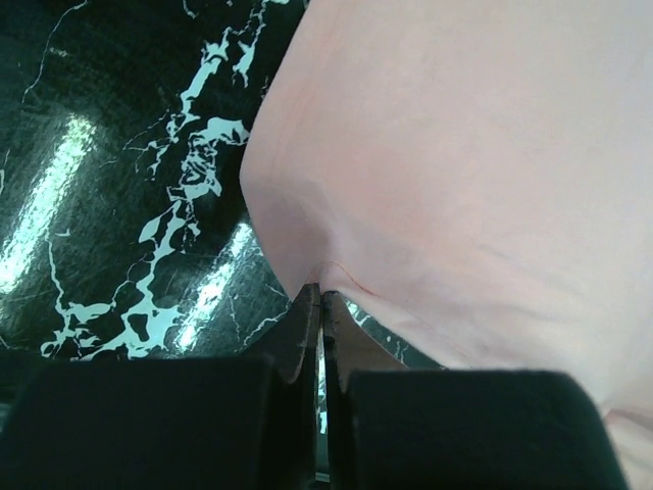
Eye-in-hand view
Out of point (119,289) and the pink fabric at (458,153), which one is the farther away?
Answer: The pink fabric at (458,153).
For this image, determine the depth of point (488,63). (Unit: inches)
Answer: 10.9 inches.
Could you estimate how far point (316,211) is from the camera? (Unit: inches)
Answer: 9.7 inches.
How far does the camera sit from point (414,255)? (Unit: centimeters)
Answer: 27.3 centimeters.
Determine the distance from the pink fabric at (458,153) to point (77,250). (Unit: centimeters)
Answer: 24.4 centimeters.
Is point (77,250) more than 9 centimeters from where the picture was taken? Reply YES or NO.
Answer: YES.
